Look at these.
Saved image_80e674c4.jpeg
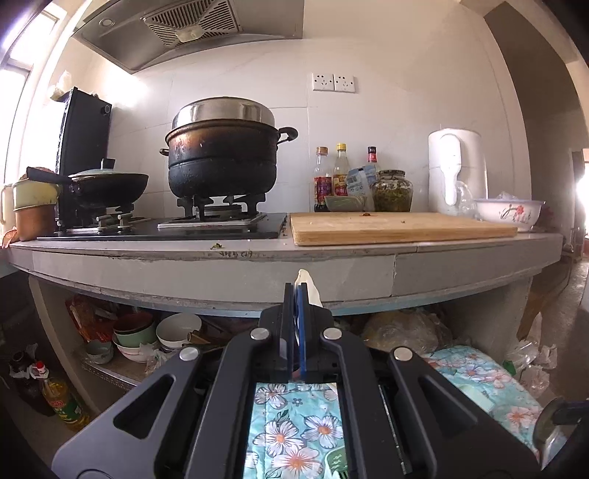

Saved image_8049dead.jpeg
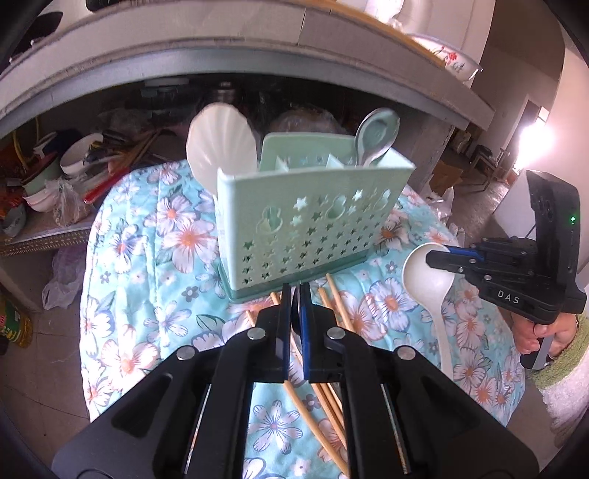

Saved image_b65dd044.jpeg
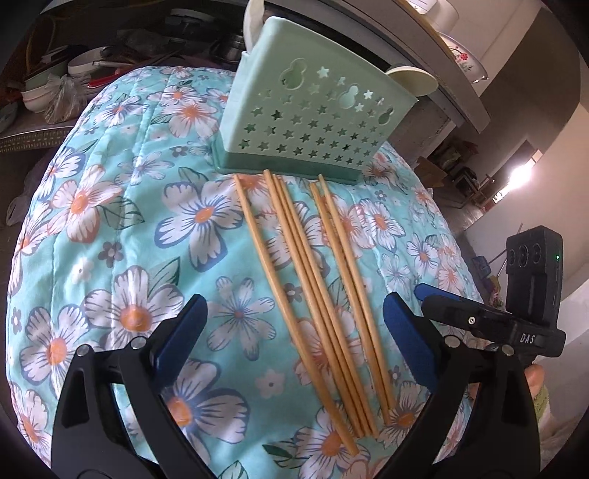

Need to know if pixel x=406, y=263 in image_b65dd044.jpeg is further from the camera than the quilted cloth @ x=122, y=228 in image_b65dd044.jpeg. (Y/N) Y
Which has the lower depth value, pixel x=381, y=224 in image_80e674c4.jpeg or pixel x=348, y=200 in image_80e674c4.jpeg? Pixel x=381, y=224 in image_80e674c4.jpeg is in front.
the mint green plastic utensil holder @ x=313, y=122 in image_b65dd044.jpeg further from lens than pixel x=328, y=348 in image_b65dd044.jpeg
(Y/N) Y
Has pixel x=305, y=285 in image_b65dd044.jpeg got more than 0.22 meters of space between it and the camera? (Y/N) N
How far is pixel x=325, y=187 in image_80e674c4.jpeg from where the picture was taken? The depth is 0.773 meters.
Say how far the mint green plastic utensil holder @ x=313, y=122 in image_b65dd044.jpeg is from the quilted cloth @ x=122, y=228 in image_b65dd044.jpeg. Best guess: 0.181 meters.
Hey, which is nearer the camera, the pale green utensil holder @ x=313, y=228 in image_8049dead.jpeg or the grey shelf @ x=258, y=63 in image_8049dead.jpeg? It looks like the pale green utensil holder is nearer.
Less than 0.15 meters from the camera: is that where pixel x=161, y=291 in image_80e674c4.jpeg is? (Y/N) N
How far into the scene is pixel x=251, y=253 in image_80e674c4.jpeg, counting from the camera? Roughly 0.264 meters from the viewpoint.
